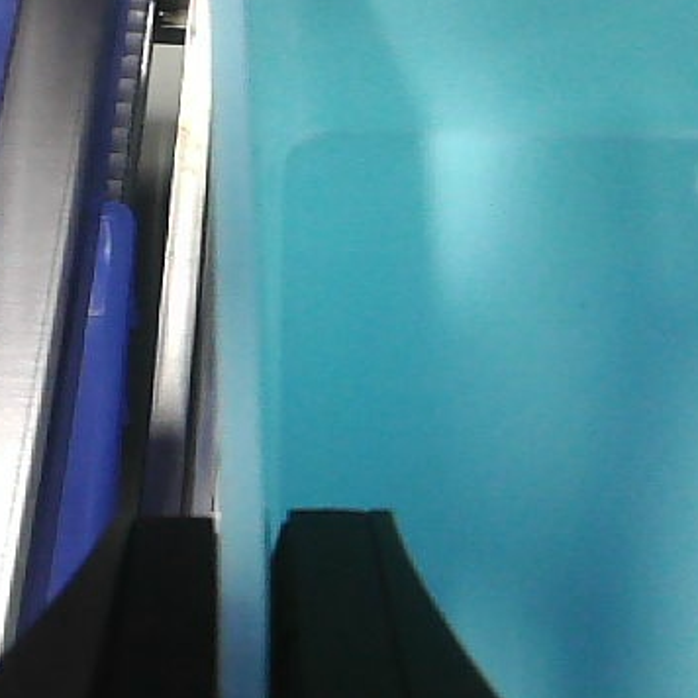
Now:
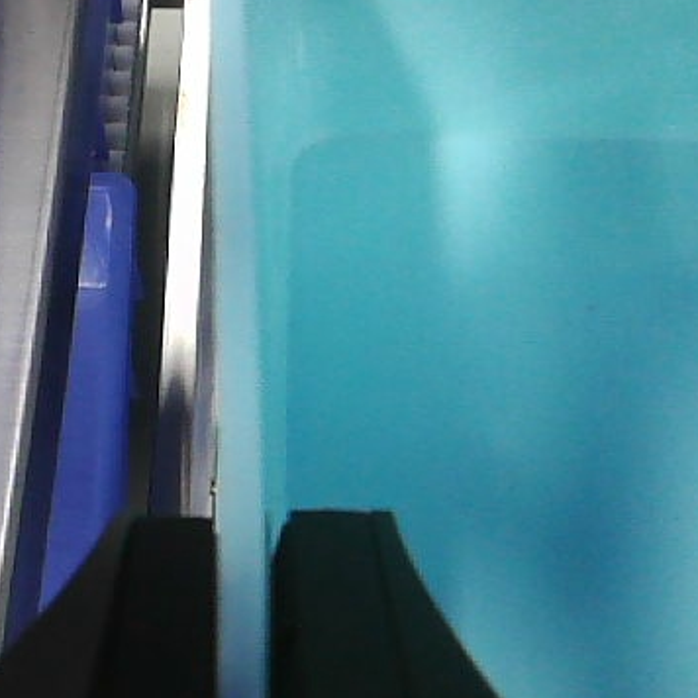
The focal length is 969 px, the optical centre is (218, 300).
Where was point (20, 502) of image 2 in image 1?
[33, 512]
